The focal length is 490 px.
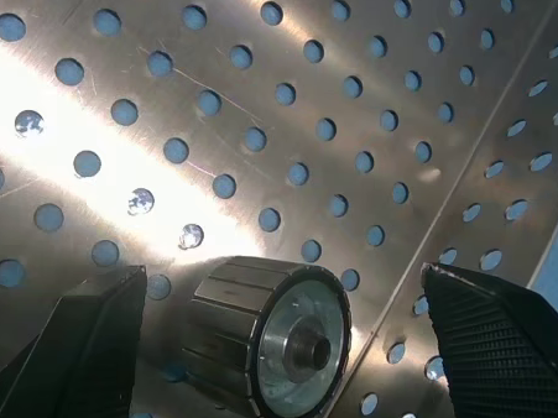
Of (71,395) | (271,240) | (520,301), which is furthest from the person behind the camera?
(271,240)

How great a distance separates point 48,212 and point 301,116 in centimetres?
7.7

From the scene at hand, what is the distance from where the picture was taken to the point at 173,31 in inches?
5.05

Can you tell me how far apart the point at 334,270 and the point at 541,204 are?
6.5 centimetres

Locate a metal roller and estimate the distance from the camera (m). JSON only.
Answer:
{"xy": [266, 340], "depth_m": 0.104}

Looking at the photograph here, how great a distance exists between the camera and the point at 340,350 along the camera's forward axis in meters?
0.118

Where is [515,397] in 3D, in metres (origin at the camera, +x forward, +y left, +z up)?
(0.076, -0.035, -0.028)

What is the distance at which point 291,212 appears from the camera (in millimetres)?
145

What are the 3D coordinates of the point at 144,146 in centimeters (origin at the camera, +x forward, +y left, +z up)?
(12.3, 3.5, 1.6)

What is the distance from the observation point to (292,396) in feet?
0.356

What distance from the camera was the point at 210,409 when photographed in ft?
0.422

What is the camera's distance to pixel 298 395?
0.110m

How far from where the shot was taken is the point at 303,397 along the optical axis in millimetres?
111

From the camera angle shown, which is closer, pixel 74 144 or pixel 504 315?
pixel 504 315

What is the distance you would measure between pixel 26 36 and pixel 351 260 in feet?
0.360

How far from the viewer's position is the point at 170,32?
12.8 centimetres

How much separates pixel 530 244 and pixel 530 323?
8.2 centimetres

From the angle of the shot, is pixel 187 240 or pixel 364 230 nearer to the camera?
pixel 187 240
